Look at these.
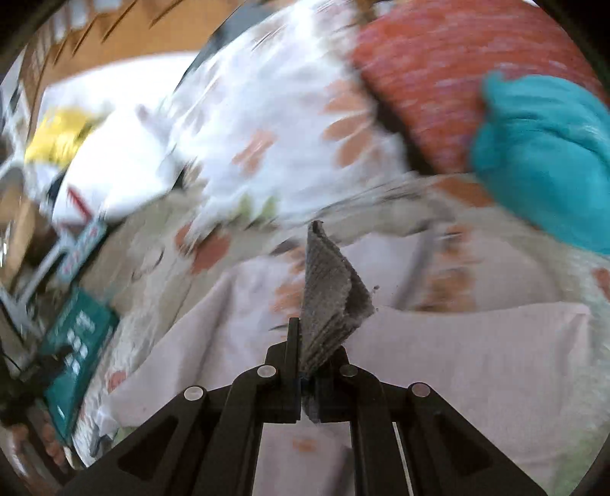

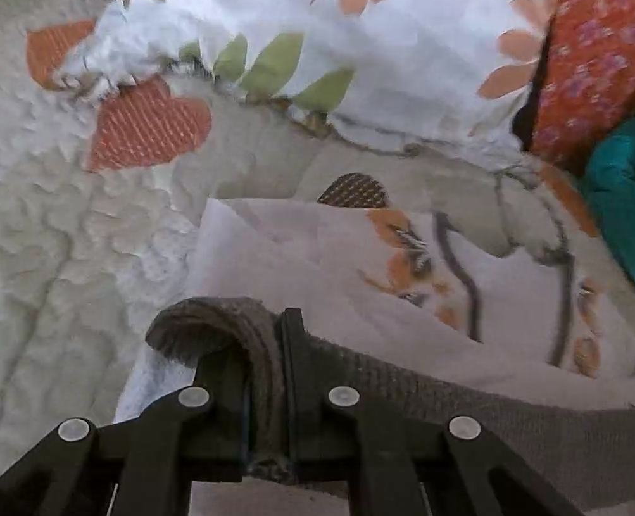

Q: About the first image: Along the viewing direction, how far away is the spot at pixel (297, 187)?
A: Maybe 344 millimetres.
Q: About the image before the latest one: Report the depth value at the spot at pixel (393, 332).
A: Somewhere near 198 millimetres.
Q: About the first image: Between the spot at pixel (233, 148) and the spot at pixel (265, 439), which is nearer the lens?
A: The spot at pixel (265, 439) sits closer.
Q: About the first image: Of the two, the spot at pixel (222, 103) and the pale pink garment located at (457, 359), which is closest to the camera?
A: The nearer one is the pale pink garment located at (457, 359).
